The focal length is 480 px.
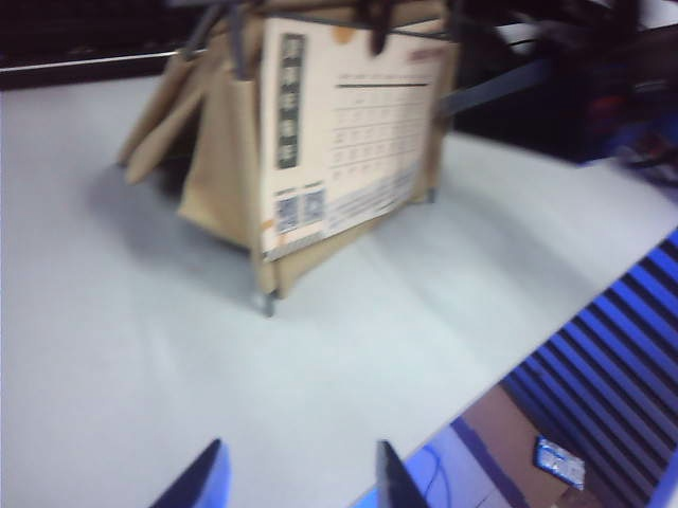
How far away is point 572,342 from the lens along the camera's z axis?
45.88 inches

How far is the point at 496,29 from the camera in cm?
75.5

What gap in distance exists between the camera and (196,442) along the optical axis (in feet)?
0.696

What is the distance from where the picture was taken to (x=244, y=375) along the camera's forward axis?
241mm

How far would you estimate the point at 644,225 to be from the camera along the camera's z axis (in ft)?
1.667

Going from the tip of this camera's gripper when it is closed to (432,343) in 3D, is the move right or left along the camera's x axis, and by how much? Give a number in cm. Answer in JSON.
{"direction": "right", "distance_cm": 6.2}

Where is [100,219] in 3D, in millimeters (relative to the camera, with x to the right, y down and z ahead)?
(-140, -20, 272)

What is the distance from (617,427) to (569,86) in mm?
1121

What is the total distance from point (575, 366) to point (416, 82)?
1073 mm

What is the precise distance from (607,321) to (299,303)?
39.67 inches

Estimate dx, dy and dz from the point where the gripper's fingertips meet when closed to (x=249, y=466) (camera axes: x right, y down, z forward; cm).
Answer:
(-3.4, 5.6, 11.9)

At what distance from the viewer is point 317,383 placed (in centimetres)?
25.2

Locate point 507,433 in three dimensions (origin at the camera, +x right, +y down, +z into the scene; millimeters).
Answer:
(411, 458, 1242)

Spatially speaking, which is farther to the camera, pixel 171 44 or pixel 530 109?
pixel 171 44

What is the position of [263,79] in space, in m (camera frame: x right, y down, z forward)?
(-0.036, -0.075, 0.206)

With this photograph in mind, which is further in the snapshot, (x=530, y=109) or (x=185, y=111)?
(x=530, y=109)

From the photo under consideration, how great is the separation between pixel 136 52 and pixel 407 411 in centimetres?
31.8

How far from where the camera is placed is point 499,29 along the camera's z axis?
0.760 meters

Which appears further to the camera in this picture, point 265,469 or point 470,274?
point 470,274

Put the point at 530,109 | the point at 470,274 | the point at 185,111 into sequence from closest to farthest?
the point at 185,111 < the point at 530,109 < the point at 470,274

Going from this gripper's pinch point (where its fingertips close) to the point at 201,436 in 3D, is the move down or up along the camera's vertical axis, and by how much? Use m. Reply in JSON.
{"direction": "down", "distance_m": 0.043}

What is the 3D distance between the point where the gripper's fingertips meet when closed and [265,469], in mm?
136

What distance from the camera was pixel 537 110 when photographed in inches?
11.05

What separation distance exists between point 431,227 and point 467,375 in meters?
0.128

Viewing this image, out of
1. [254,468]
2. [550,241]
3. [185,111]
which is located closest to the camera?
[254,468]

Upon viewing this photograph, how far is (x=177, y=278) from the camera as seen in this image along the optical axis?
26.4 cm

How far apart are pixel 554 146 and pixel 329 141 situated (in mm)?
133
